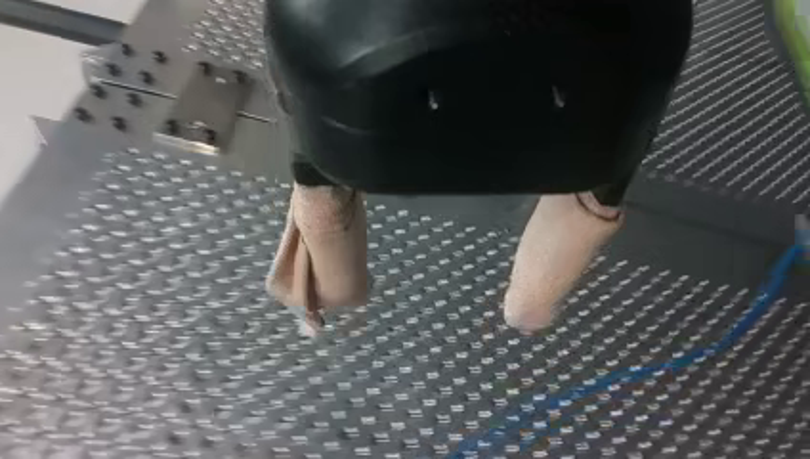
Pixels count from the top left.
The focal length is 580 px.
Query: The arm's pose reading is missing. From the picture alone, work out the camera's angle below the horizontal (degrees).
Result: 51 degrees
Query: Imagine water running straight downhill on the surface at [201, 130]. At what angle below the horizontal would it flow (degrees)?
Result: 1 degree
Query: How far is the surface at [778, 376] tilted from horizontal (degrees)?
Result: 0 degrees
